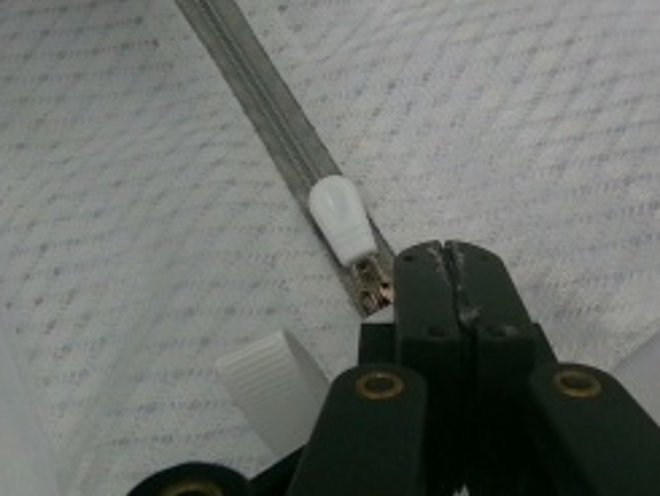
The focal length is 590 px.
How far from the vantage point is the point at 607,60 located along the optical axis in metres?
0.126

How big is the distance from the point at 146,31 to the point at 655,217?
0.456 ft

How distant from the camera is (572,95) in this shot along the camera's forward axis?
125 millimetres

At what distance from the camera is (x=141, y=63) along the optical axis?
0.167 meters

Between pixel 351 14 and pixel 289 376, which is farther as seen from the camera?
pixel 351 14

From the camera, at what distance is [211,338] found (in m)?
0.128

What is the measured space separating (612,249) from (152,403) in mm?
99

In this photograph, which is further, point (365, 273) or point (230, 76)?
point (230, 76)

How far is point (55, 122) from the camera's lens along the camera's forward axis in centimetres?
16.6

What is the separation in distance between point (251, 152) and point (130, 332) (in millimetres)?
50

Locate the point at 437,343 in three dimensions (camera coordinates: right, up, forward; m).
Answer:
(0.013, -0.012, 0.072)

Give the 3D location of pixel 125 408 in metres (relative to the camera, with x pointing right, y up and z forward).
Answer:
(-0.042, -0.034, 0.127)

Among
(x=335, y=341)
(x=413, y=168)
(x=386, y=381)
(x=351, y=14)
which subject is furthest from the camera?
(x=351, y=14)

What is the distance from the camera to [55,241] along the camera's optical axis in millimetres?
151

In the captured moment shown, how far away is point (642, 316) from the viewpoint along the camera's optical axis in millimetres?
102

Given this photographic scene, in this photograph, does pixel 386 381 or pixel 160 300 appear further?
pixel 160 300

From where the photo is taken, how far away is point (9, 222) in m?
0.157

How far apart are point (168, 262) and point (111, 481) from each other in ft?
0.155

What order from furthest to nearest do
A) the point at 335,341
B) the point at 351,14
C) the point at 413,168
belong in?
1. the point at 351,14
2. the point at 413,168
3. the point at 335,341

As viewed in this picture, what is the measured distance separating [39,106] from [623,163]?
0.149 metres

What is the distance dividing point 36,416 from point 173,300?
0.039m

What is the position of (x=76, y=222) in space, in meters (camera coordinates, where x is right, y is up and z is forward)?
(-0.060, 0.006, 0.151)

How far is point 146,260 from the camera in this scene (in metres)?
0.141
